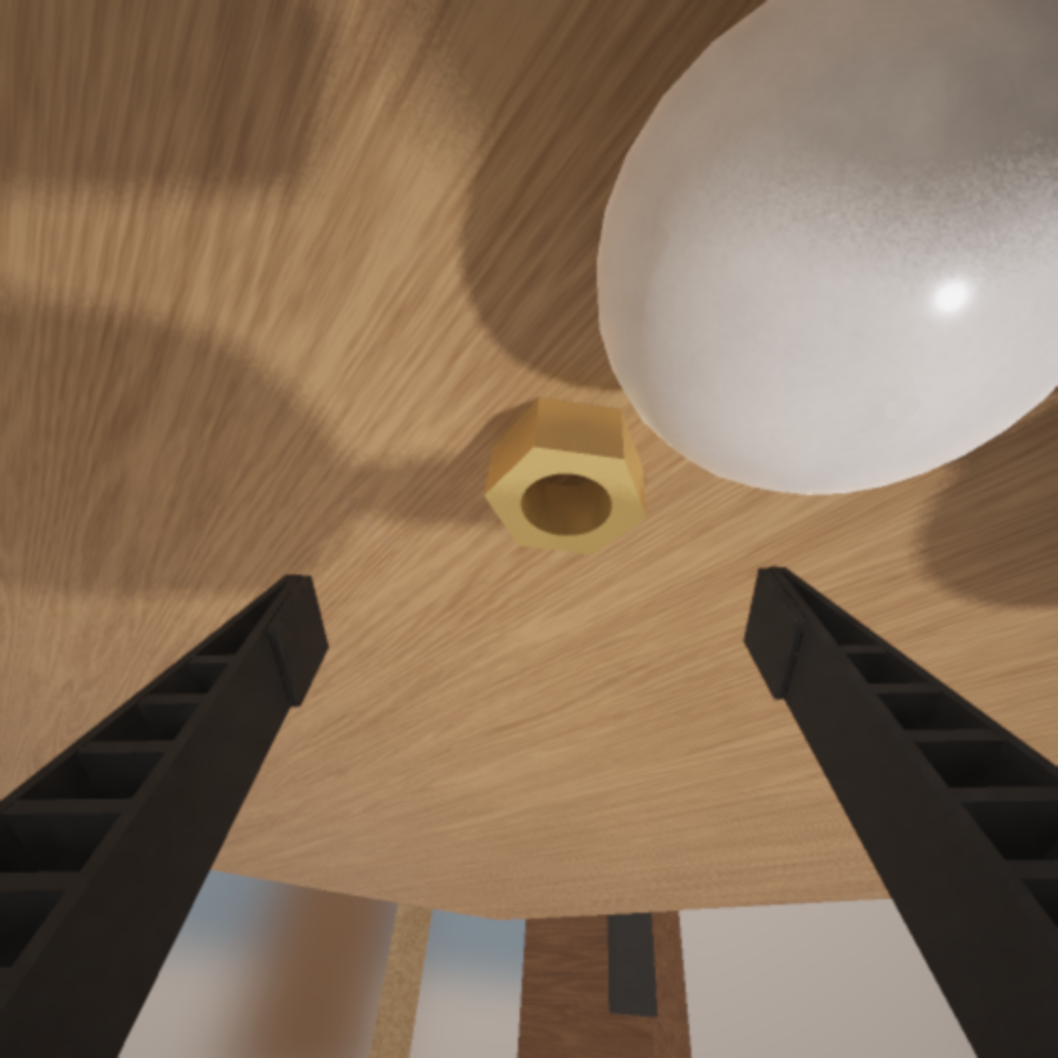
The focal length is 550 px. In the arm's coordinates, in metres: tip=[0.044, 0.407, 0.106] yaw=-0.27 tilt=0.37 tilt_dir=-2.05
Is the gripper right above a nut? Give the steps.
Nut: pixel (571, 450)
Spot straight below the gripper: (546, 456)
Gap right in the picture ~ 0.006 m
Gap up in the picture ~ 0.016 m
Picture right, in the arm's axes = (cos(yaw), sin(yaw)) = (cos(-0.27), sin(-0.27)) = (0.964, -0.267)
Picture up, in the arm's axes = (-sin(yaw), cos(yaw)) = (0.267, 0.964)
Move = gap right * picture right + gap up * picture up = 0.006 * (0.964, -0.267) + 0.016 * (0.267, 0.964) = (0.010, 0.014) m
New position = tip + move = (0.044, 0.407) + (0.010, 0.014) = (0.054, 0.421) m
Length of the move = sqrt(0.010**2 + 0.014**2) = 0.017 m
Lined up (within 0.02 m)? 0.017 < 0.02, so yes
